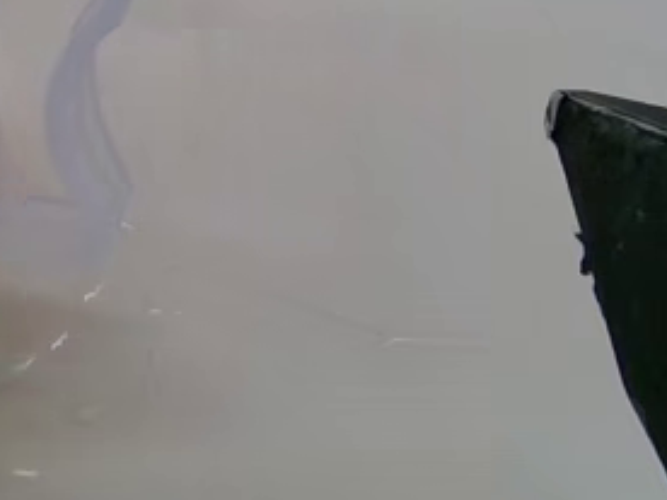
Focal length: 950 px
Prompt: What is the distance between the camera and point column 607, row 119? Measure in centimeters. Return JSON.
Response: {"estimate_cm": 9.5}

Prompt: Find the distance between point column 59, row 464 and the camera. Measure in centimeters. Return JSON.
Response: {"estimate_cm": 14.9}

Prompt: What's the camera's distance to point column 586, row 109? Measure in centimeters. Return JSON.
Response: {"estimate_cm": 9.9}

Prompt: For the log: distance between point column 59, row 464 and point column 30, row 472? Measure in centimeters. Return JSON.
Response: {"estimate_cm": 0.5}

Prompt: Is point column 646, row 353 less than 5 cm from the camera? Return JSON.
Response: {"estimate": false}

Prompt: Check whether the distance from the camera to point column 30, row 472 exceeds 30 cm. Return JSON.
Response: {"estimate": false}

